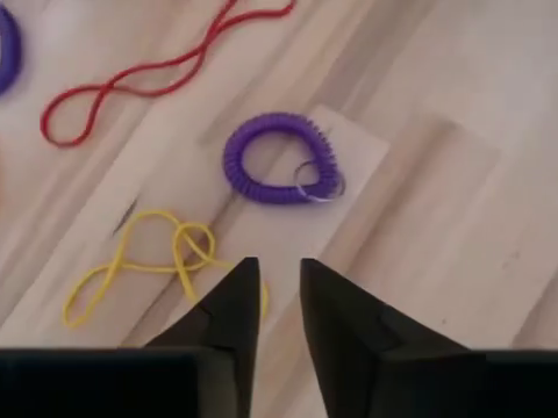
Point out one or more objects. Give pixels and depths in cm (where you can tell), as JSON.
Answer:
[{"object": "purple coil", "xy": [280, 174], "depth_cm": 18.5}, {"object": "yellow band", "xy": [151, 260]}]

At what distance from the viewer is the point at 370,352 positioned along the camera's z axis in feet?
0.20

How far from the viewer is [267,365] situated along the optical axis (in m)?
0.17

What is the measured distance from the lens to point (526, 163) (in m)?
0.19

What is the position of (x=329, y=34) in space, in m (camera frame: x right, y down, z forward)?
(0.025, -0.089, 0.194)

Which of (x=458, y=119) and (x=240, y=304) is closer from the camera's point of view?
(x=240, y=304)

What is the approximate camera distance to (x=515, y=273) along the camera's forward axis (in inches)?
7.08

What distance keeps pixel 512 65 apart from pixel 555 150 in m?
0.05

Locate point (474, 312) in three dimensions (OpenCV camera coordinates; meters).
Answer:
(0.089, 0.047, 0.178)

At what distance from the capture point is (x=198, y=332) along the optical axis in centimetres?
6.3

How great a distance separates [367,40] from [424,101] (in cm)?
4.2

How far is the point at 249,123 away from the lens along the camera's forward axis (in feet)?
0.60

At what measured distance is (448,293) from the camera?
0.18 meters

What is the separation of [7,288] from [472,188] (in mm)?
234

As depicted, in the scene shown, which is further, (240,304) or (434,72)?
(434,72)

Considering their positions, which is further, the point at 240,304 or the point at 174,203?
the point at 174,203

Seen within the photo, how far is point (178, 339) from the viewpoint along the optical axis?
6.1 cm

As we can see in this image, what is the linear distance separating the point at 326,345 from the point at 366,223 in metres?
0.11
